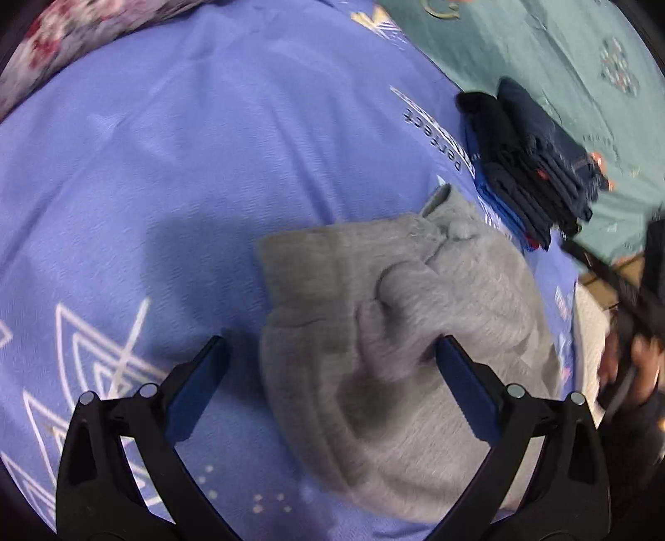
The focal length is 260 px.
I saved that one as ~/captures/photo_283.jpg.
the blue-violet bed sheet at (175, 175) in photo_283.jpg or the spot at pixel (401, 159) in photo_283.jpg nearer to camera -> blue-violet bed sheet at (175, 175) in photo_283.jpg
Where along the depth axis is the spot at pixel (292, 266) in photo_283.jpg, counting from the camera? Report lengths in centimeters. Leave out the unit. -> 12.9
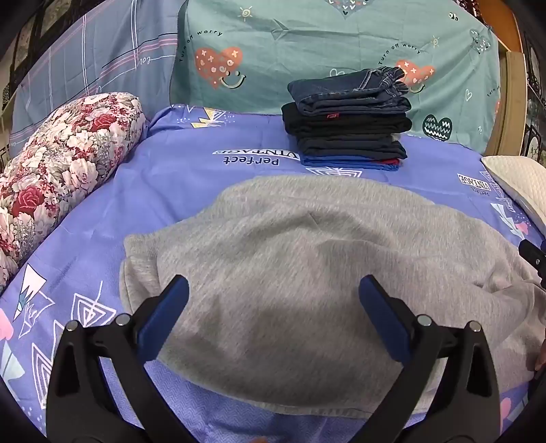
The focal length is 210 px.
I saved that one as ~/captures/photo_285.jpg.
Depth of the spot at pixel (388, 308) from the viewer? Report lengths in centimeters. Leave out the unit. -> 8.1
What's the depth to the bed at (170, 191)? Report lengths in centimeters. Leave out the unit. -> 33.3
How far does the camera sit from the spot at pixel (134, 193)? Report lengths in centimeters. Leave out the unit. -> 32.7
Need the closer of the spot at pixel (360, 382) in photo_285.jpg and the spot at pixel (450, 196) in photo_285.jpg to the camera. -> spot at pixel (360, 382) in photo_285.jpg
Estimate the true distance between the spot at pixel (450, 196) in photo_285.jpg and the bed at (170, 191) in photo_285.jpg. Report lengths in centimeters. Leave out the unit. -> 56.6
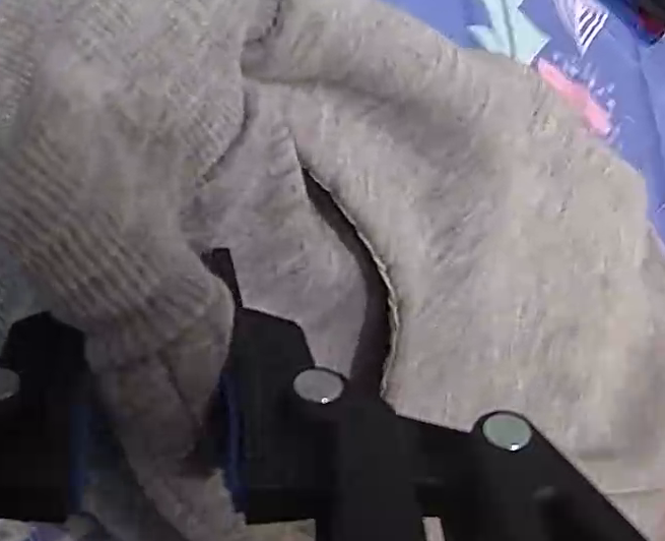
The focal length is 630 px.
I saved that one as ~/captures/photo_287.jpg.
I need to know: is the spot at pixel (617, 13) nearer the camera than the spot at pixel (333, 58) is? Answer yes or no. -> No
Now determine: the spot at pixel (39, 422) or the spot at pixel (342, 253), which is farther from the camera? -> spot at pixel (342, 253)
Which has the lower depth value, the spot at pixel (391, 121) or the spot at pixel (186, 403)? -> spot at pixel (186, 403)
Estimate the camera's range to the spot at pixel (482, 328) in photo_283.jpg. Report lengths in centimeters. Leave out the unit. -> 12.6
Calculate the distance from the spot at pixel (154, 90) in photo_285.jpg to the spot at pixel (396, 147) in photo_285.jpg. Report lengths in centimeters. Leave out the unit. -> 67.5
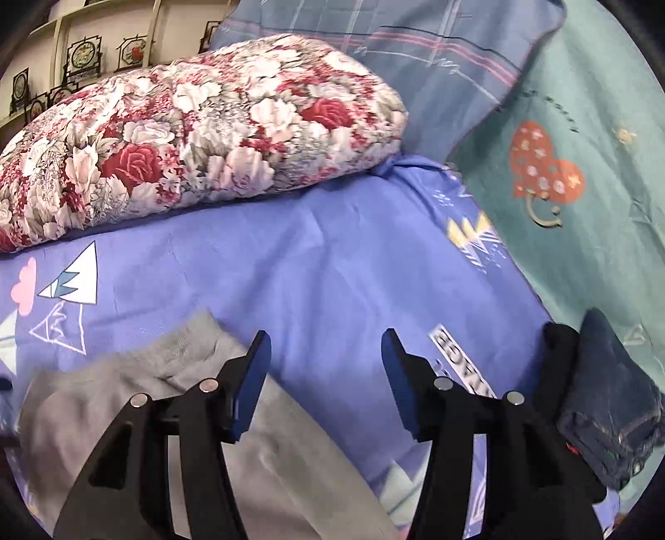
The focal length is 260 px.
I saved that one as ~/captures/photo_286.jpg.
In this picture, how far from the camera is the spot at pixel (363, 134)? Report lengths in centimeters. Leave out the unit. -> 35.3
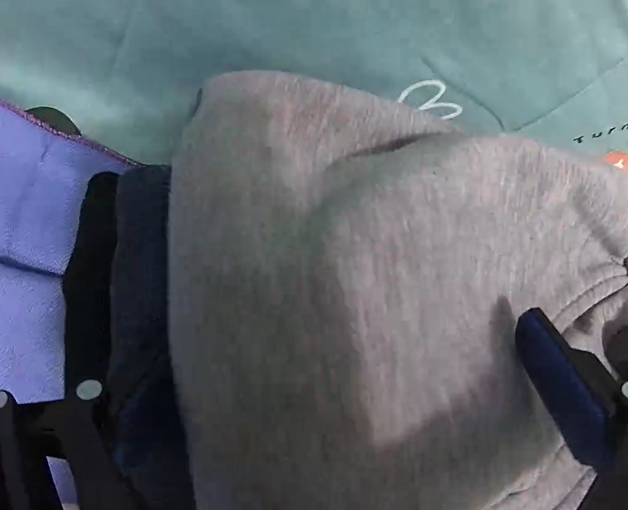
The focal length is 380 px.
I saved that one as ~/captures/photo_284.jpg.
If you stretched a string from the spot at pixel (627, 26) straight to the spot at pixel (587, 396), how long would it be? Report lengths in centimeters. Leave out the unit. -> 23.4
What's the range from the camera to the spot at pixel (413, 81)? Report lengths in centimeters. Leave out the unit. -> 18.8
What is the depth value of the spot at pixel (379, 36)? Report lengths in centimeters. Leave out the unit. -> 16.3
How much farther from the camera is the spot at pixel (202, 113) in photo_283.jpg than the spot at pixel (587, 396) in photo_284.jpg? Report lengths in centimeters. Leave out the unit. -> 7.2
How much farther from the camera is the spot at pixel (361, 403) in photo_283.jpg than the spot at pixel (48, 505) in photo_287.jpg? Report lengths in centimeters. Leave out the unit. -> 4.5
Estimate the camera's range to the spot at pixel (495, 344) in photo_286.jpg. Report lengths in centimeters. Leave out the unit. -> 29.2
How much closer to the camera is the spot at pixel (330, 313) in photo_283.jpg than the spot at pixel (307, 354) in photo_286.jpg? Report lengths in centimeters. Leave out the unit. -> 12.6
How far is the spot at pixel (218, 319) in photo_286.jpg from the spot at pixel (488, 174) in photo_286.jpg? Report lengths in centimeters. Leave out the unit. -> 50.9
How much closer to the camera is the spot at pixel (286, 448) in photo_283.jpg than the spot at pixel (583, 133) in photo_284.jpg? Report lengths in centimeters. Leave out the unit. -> 12.1
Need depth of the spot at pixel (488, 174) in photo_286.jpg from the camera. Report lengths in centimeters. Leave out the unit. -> 40.1
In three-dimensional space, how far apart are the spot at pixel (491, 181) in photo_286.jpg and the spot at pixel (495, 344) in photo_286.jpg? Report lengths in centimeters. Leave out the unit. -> 30.7
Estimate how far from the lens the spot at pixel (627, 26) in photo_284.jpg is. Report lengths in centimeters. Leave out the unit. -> 14.5
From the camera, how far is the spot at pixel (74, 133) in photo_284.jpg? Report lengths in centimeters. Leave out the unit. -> 20.3
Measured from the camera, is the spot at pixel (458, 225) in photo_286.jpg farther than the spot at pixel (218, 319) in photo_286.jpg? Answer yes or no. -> Yes
